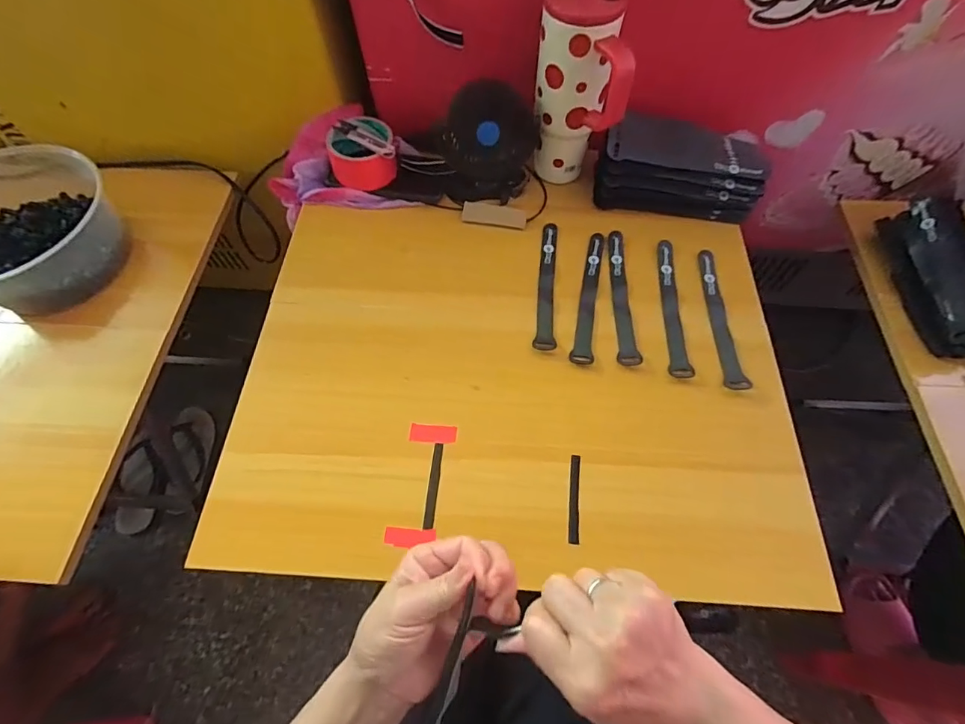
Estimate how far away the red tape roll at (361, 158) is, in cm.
61.1
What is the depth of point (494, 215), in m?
0.602
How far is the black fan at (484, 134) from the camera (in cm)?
58.1
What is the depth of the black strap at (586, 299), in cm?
55.0
